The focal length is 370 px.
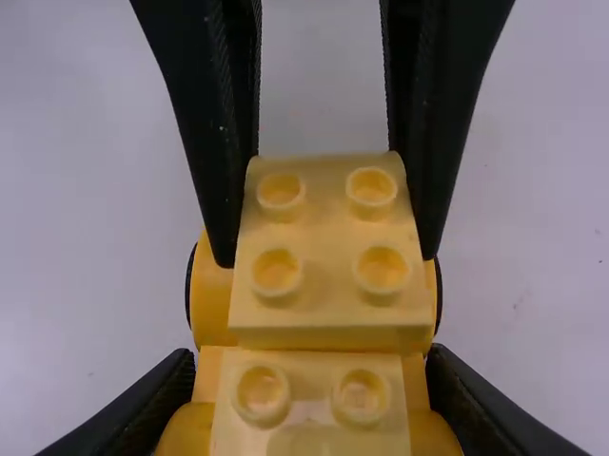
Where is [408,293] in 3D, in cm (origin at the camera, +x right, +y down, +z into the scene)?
(1.7, 1.0, 6.2)

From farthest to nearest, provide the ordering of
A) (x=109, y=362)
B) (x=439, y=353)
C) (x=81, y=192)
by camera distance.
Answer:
1. (x=81, y=192)
2. (x=109, y=362)
3. (x=439, y=353)

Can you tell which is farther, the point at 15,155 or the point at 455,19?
the point at 15,155

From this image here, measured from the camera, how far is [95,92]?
0.564ft

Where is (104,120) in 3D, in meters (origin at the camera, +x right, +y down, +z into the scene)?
(-0.088, -0.049, 0.161)

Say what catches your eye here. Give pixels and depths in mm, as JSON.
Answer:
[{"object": "raised yellow studded block", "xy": [327, 228], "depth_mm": 68}]

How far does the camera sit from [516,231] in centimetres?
12.7

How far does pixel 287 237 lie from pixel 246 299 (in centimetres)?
1.3

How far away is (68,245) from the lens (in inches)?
4.98

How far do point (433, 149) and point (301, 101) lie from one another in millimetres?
116

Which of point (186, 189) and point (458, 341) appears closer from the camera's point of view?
point (458, 341)

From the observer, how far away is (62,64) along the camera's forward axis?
185 millimetres

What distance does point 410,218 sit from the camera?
2.70 inches

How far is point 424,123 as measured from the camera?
0.061 meters

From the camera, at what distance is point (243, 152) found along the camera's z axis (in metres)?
0.078

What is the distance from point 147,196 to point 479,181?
124mm

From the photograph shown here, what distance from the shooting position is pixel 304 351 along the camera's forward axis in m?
0.064
